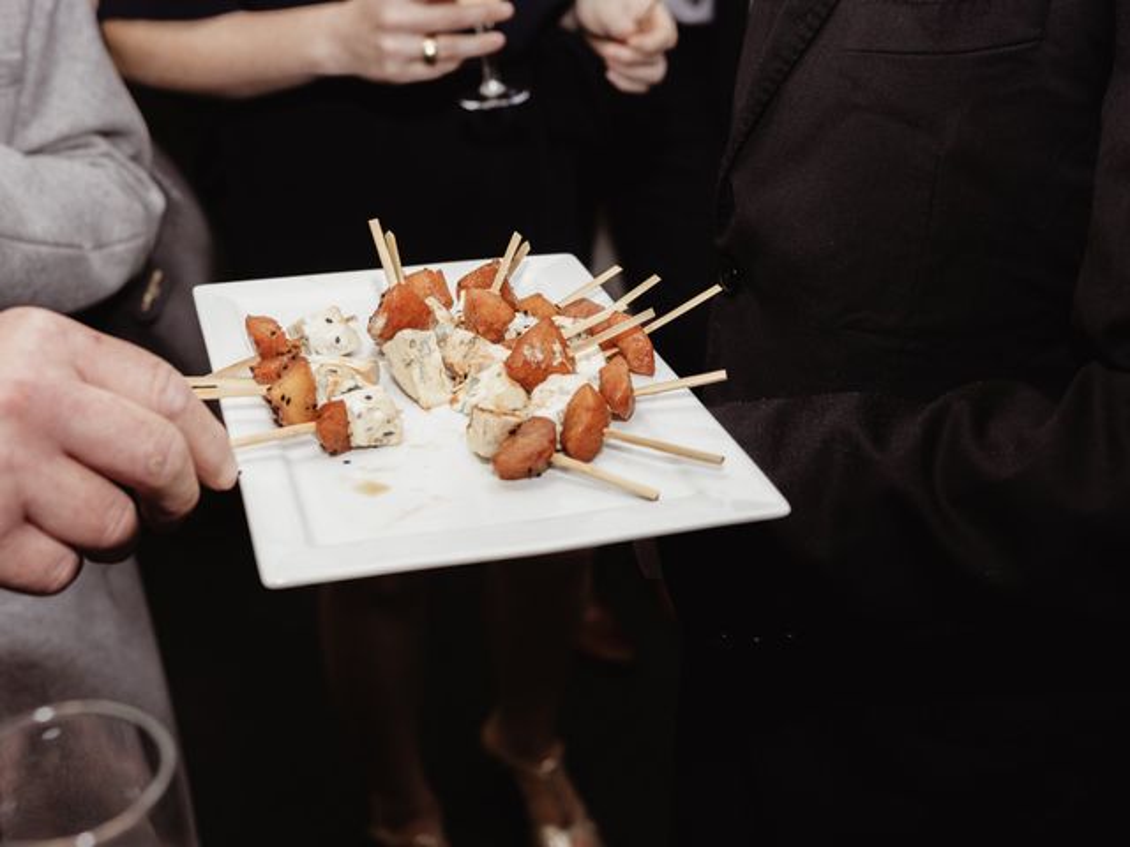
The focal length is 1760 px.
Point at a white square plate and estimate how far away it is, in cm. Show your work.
Pixel: (444, 472)
Edges: (232, 429), (788, 509)
Apparent size = √((788 - 232)² + (509 - 429)²) = 562 px
True size ≈ 24.7 cm
Distance = focal length × true size / apparent size = 1760 × 24.7 / 562 = 77.4 cm
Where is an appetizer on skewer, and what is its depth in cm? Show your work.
Pixel: (359, 420)
Edges: (316, 431), (399, 412)
Apparent size = √((399 - 316)² + (431 - 412)²) = 85 px
True size ≈ 3.9 cm
Distance = focal length × true size / apparent size = 1760 × 3.9 / 85 = 80.8 cm
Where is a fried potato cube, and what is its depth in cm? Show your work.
Pixel: (585, 424)
Edges: (580, 461), (590, 385)
Apparent size = √((590 - 580)² + (461 - 385)²) = 77 px
True size ≈ 3.5 cm
Distance = focal length × true size / apparent size = 1760 × 3.5 / 77 = 80.0 cm
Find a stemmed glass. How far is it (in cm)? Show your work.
Pixel: (493, 89)
Edges: (479, 25), (497, 108)
Apparent size = √((497 - 479)² + (108 - 25)²) = 85 px
True size ≈ 5.9 cm
Distance = focal length × true size / apparent size = 1760 × 5.9 / 85 = 122.2 cm
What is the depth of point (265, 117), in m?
1.243
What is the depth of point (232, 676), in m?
1.581
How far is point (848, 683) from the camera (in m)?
0.843
